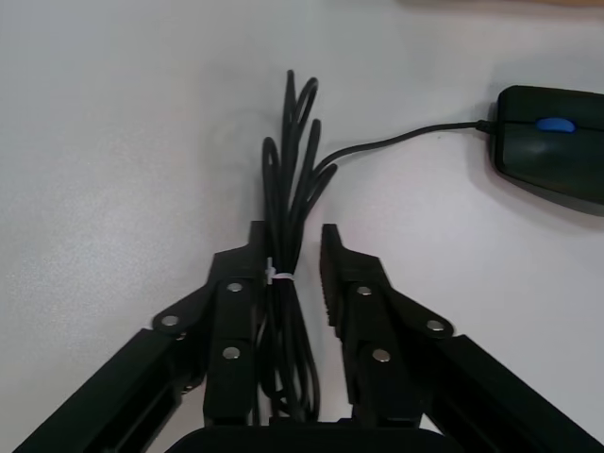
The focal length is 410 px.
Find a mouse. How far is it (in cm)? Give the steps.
Pixel: (585, 152)
Opposite edges: (568, 207), (581, 90)
Size in the image = √((581 - 568)² + (207 - 90)²) = 118 px
Actual size ≈ 5.9 cm
Depth = focal length × actual size / size in the image = 410 × 5.9 / 118 = 20.5 cm
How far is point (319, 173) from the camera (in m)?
0.19
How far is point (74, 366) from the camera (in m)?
0.16
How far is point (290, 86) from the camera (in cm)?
19.4
